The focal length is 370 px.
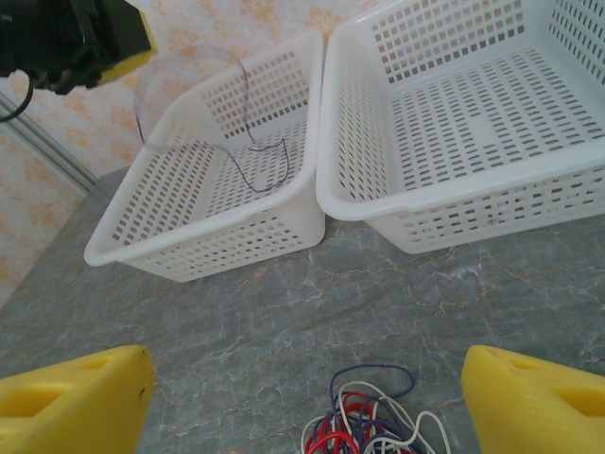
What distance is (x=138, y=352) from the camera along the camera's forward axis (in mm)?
88

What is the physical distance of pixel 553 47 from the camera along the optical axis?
39.9cm

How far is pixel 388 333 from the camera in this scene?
0.936ft

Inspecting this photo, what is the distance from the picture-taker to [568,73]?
1.205 ft

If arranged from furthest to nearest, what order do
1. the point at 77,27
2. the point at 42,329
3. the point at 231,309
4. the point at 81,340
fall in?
the point at 42,329, the point at 81,340, the point at 231,309, the point at 77,27

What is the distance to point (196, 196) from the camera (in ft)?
1.73

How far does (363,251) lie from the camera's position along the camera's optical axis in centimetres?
35.0

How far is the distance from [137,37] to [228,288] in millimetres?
252

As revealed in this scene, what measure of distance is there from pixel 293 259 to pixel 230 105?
12.54 inches

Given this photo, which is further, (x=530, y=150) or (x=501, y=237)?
(x=530, y=150)

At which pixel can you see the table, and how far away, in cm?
[285,313], 34.4 cm

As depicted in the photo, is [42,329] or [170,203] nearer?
[170,203]

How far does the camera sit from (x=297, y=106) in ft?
1.86

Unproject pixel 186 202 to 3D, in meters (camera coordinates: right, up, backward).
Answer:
(-0.164, 0.029, -0.507)

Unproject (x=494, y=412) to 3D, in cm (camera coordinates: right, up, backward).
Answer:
(4.1, -4.1, -8.0)

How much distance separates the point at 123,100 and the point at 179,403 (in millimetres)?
567

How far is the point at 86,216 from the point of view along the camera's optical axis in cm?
72.5

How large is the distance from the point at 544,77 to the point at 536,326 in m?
0.28
